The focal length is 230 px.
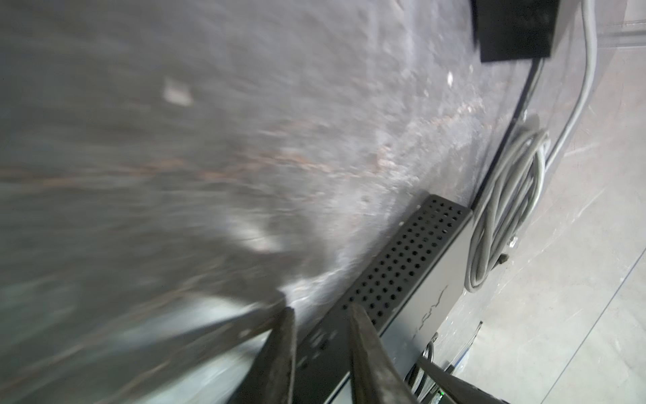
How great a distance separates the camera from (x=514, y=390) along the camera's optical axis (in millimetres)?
640

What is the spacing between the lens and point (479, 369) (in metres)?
0.699

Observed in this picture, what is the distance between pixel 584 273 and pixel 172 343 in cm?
82.9

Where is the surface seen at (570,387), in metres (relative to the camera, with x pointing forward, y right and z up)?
(0.558, 0.611, -0.453)

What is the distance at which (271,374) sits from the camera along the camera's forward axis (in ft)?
0.221

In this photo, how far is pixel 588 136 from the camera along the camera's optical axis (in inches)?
20.74

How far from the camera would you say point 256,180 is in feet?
0.223

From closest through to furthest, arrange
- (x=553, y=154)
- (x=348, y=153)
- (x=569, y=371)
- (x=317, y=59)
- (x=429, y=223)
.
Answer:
1. (x=317, y=59)
2. (x=348, y=153)
3. (x=429, y=223)
4. (x=553, y=154)
5. (x=569, y=371)

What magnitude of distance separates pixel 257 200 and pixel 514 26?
125 mm

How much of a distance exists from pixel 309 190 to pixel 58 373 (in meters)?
0.077

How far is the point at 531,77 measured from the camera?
14.6 cm

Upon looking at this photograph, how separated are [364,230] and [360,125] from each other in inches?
1.98

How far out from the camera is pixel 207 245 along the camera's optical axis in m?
0.066

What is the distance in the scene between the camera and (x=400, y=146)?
108 mm

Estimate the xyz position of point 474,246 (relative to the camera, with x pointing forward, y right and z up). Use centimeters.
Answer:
(21.2, 14.3, -4.8)

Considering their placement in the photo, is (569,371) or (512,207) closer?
(512,207)

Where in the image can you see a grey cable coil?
[503,209]

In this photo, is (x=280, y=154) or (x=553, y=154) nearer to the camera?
(x=280, y=154)
